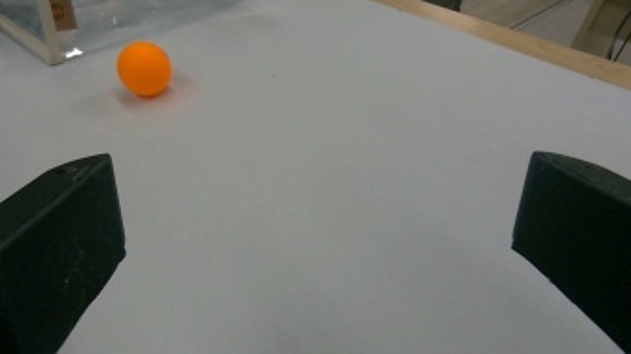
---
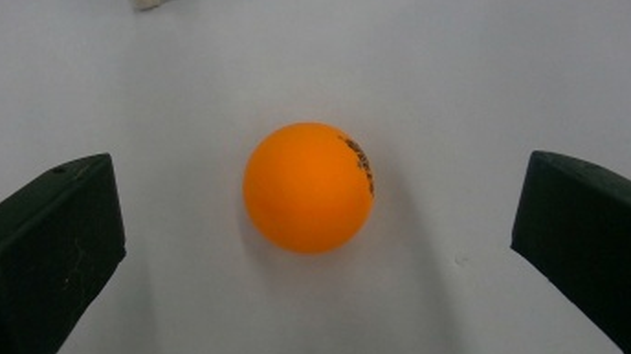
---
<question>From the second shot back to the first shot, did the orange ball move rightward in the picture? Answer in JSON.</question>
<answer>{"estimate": "no"}</answer>
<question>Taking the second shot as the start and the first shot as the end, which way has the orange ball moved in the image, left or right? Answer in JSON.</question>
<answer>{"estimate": "left"}</answer>
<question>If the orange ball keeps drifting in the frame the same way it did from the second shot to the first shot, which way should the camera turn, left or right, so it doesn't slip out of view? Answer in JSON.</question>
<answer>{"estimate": "left"}</answer>
